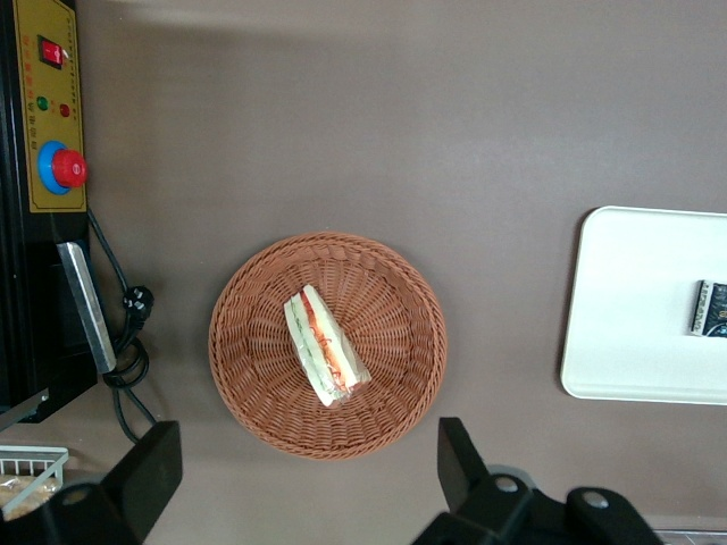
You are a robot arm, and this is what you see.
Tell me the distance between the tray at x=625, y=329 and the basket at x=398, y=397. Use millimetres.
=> About 327 mm
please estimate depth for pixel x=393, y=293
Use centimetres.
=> About 57.1 cm
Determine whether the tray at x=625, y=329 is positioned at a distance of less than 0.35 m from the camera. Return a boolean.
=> False
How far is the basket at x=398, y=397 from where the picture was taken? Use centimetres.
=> About 58.8 cm
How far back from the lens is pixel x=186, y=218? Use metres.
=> About 0.564 m
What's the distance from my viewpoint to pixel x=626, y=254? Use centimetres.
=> About 58.5 cm
